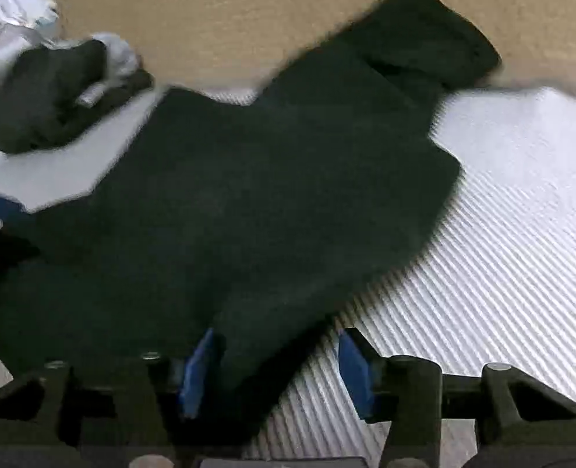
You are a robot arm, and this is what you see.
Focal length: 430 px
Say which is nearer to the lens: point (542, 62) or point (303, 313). Point (303, 313)
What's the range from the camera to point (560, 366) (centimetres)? About 15.4 cm
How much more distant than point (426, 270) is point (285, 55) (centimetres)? About 28.4 cm
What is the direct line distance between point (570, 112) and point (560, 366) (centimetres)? About 23.1 cm
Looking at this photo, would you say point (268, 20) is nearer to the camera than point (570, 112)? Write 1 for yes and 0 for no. 0
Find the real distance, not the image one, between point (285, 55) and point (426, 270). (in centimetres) About 37.6 cm
